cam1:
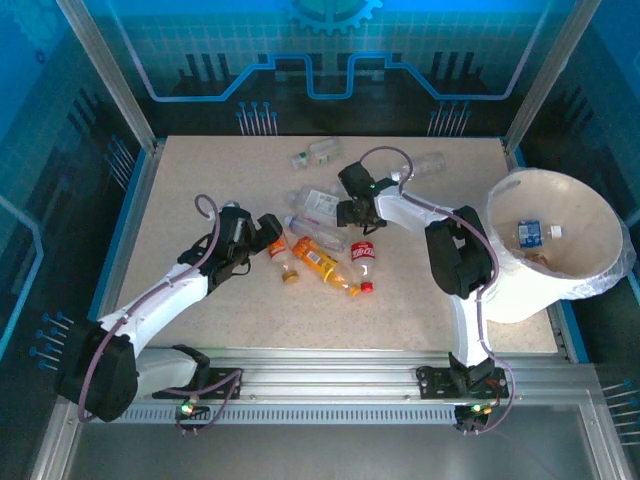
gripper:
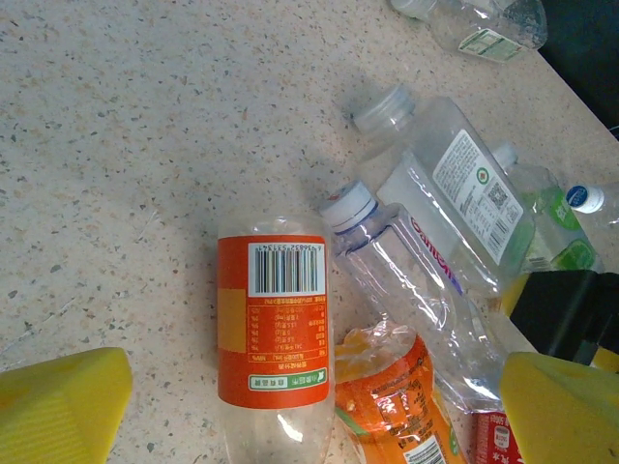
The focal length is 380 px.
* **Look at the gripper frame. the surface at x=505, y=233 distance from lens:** 276 mm
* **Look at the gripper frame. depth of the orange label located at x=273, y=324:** 165 mm
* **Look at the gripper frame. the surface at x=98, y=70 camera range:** 199 mm
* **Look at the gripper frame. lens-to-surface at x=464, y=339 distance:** 239 mm
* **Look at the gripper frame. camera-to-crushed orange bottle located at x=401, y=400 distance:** 189 mm
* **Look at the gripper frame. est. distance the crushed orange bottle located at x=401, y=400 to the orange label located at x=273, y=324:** 80 mm
